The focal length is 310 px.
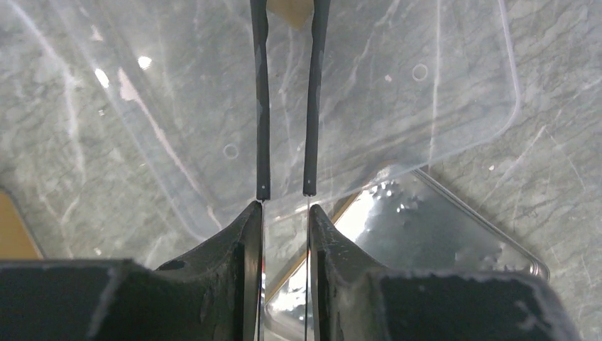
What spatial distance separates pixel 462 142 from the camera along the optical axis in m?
0.226

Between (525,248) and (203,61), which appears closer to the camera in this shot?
(203,61)

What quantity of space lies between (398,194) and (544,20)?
0.150 metres

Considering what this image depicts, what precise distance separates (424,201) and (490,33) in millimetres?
125

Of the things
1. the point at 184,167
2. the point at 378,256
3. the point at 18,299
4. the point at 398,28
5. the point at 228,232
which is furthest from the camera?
the point at 378,256

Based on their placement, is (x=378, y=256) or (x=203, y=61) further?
(x=378, y=256)

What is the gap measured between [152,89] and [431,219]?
0.230 metres

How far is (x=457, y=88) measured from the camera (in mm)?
214

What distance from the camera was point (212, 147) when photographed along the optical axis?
0.731ft

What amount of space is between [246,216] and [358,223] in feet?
0.475

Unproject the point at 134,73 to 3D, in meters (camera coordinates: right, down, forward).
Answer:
(-0.112, -0.067, 0.205)

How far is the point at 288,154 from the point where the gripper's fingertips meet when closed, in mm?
82

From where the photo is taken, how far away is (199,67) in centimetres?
20.5

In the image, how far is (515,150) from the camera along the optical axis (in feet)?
0.751

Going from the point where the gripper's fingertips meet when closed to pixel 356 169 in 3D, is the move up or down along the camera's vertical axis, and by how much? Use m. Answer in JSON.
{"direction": "up", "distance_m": 0.020}

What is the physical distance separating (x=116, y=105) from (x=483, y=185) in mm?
278

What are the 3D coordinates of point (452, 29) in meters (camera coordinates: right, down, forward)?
(0.101, -0.095, 0.201)

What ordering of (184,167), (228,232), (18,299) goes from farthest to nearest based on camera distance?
1. (184,167)
2. (228,232)
3. (18,299)

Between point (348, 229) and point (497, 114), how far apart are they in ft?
0.454

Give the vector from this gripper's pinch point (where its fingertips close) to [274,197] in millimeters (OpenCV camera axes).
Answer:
(-14, 2, 87)

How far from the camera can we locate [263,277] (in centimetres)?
25.7

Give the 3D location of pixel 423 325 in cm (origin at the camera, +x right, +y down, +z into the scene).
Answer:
(1.2, 1.5, 3.1)

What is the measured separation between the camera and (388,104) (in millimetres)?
216

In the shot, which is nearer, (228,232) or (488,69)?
(228,232)

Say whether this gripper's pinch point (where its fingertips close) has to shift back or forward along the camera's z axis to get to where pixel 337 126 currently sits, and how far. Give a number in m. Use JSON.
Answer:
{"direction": "forward", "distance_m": 0.071}

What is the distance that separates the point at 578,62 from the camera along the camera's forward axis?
21.0 centimetres

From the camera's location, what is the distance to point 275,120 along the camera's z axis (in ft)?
0.714
